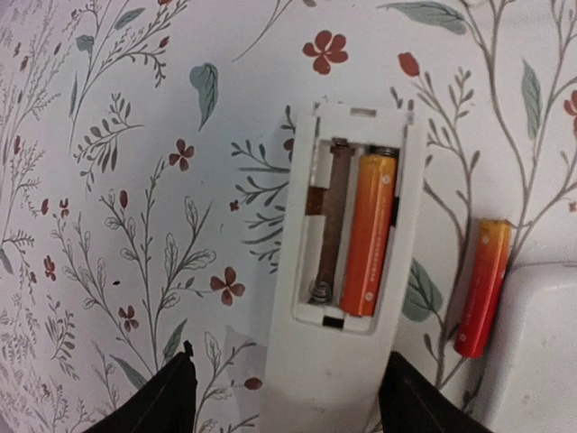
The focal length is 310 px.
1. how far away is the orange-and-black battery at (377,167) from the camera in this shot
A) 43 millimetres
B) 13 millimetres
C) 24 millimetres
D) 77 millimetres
D
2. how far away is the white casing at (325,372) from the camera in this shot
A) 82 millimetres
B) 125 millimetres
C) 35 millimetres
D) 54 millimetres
A
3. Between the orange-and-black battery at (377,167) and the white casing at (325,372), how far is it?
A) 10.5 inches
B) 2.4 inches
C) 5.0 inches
B
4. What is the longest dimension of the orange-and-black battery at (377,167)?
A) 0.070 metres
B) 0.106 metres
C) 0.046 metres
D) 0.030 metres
C
